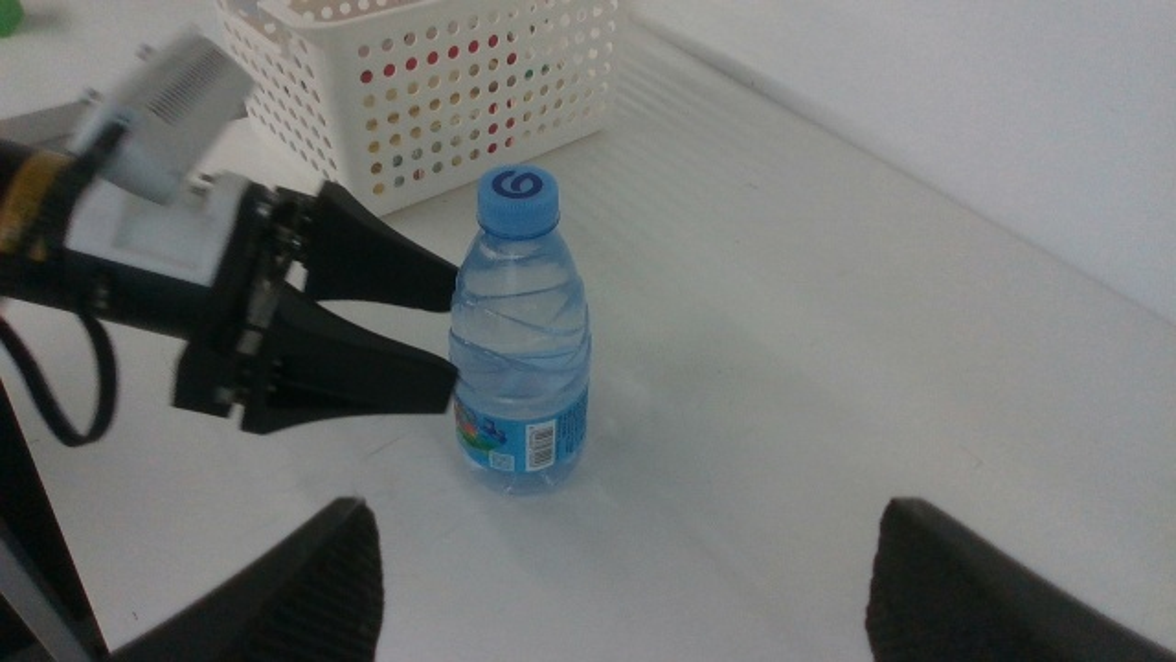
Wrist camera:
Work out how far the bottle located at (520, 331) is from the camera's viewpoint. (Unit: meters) Around 0.331 meters.
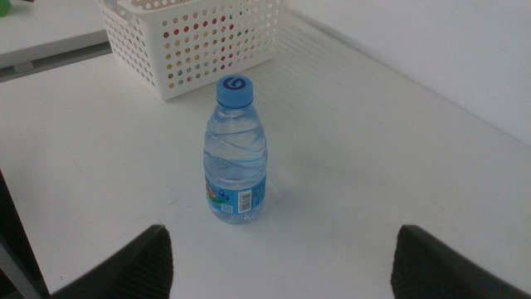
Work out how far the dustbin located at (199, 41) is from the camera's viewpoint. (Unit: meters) Around 0.547 meters.
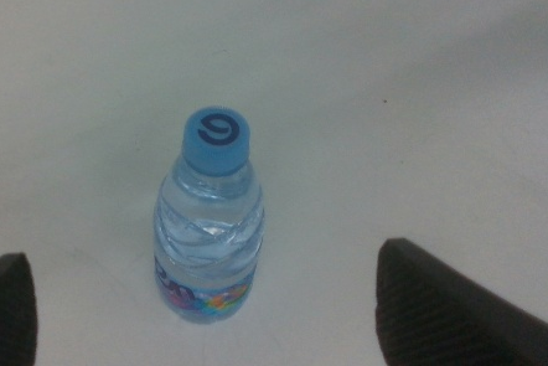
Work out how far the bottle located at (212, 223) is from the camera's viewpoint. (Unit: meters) Around 0.298 meters.
